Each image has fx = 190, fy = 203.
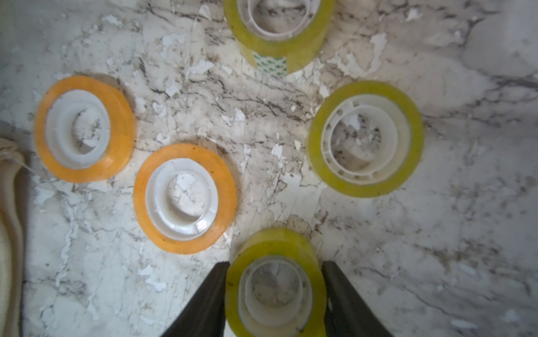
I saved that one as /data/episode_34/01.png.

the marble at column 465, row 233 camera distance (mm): 92
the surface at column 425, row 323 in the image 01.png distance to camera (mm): 96
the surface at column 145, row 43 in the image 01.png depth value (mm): 103
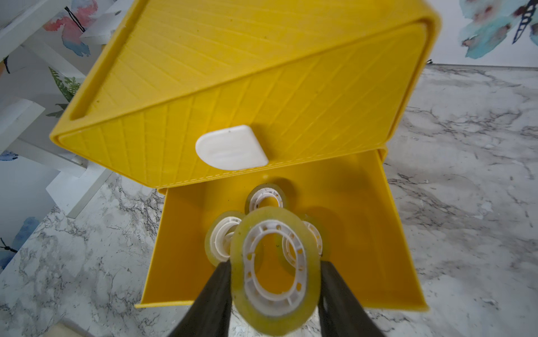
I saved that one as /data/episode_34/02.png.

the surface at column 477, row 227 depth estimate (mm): 208
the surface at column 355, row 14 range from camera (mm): 75
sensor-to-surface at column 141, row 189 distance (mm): 379
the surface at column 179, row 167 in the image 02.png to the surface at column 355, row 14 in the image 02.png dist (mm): 122
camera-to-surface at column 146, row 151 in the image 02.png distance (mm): 112
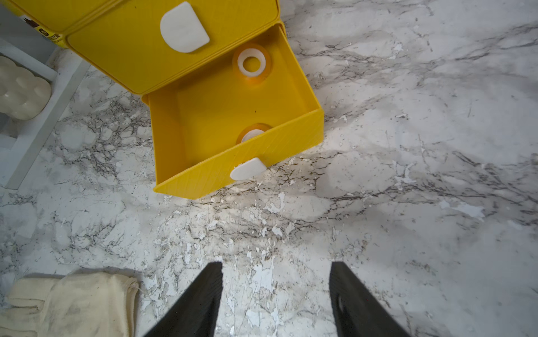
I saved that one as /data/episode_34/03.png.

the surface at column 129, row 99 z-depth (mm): 350
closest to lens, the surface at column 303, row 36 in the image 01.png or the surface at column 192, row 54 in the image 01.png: surface at column 303, row 36 in the image 01.png
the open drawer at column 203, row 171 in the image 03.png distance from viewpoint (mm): 191
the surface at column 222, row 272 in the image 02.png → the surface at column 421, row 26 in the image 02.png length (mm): 114
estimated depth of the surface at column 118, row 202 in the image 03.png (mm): 285
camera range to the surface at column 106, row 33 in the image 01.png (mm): 105
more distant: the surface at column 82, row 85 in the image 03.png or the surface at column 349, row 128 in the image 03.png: surface at column 82, row 85 in the image 03.png
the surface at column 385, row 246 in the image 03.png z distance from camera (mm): 179
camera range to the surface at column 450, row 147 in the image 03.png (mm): 188
